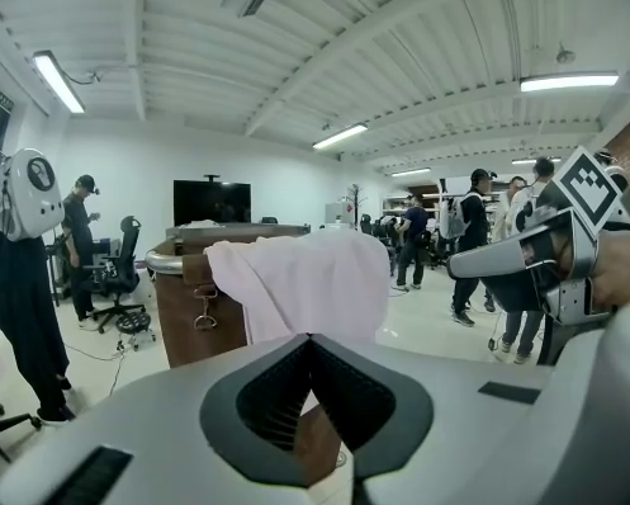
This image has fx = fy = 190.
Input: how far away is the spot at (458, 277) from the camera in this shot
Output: about 0.17 metres
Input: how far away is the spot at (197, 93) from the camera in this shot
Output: about 1.83 metres
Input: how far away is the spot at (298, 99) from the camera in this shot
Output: about 2.28 metres
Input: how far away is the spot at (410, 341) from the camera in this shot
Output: about 1.61 metres
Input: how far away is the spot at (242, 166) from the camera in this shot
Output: about 3.12 metres
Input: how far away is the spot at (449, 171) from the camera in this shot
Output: about 4.22 metres
